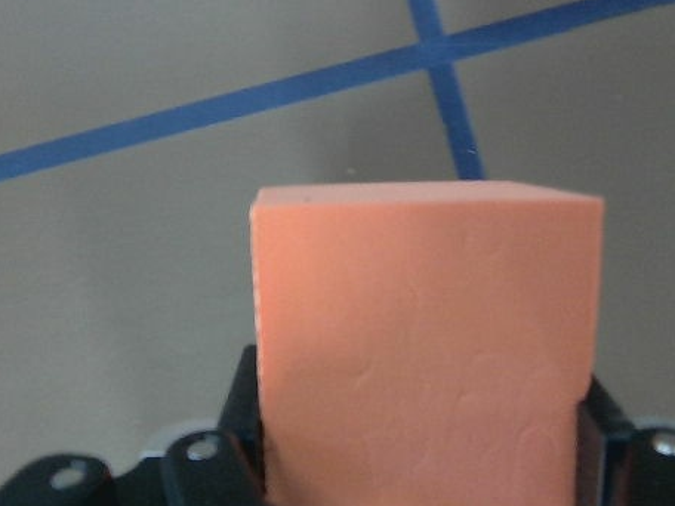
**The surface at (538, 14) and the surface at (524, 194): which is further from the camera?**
the surface at (538, 14)

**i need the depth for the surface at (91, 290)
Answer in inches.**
~10.4 inches

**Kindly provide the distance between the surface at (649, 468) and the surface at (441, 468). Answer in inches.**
~1.5 inches

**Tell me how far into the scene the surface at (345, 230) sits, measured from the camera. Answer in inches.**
~4.7 inches

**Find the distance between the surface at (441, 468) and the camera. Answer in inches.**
~5.0 inches

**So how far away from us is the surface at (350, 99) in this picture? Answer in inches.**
~9.9 inches

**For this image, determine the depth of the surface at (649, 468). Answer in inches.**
~4.0 inches

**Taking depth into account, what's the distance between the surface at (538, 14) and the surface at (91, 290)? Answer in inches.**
~7.6 inches

